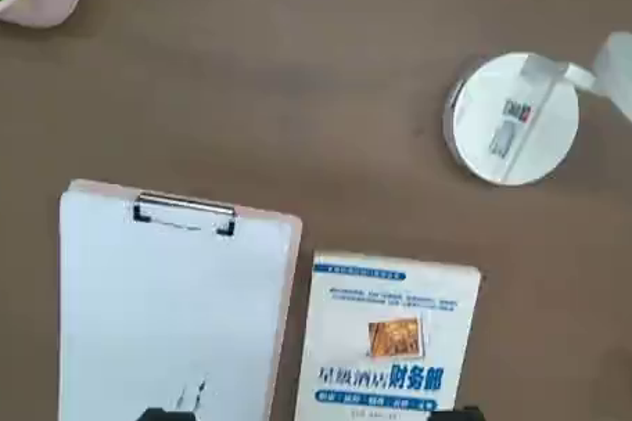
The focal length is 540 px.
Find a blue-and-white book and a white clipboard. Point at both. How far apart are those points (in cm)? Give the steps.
Blue-and-white book: at (387, 362), depth ≈ 56.4 cm
White clipboard: at (172, 330), depth ≈ 54.5 cm
Offset across the image ≈ 22.3 cm
Depth offset = 56.4 − 54.5 = 1.9 cm
Straight-line distance = √(offset across the image² + depth offset²) = √(22.3² + 1.9²) = 22.4 cm
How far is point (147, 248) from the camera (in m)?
0.518
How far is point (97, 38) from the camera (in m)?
0.470
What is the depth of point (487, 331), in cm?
57.9
